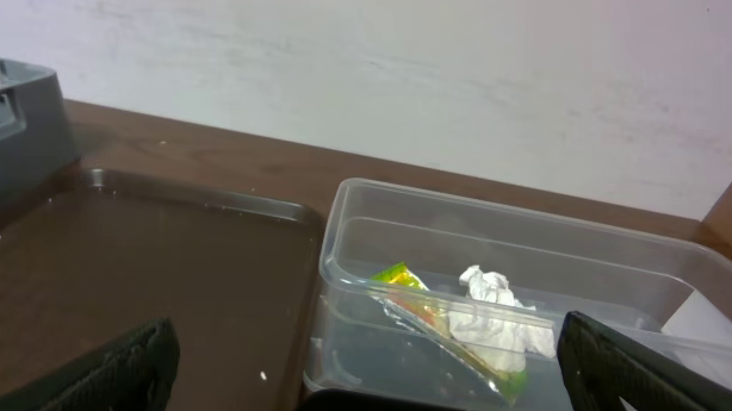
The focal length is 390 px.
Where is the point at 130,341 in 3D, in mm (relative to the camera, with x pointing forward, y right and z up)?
(79, -49, -28)

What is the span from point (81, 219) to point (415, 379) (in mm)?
339

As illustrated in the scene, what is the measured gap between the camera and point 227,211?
0.419m

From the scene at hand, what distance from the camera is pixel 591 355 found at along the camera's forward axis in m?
0.080

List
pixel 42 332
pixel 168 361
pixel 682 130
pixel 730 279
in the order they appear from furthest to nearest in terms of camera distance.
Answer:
pixel 682 130, pixel 730 279, pixel 42 332, pixel 168 361

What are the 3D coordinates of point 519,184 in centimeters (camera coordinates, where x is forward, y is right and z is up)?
(62.7, 24.7, 3.5)

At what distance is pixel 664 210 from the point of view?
2.077ft

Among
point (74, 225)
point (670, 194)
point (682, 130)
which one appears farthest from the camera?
point (670, 194)

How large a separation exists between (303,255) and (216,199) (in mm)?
129

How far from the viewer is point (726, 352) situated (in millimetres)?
232

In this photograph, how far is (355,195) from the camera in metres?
0.311

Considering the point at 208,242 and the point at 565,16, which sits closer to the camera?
the point at 208,242

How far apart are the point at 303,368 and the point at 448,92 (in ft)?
1.436

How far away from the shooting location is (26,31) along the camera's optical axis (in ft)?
1.838

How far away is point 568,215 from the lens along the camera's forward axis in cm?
57.3

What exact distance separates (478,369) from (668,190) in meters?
0.544

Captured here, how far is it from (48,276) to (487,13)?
555 millimetres

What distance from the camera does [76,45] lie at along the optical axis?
0.565m

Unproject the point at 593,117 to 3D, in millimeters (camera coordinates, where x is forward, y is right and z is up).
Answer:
(566, 332, 129)

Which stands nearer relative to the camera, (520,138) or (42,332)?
(42,332)

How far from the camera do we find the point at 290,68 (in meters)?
0.561

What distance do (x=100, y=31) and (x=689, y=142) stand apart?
88.1cm

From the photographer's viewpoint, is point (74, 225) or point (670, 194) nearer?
point (74, 225)
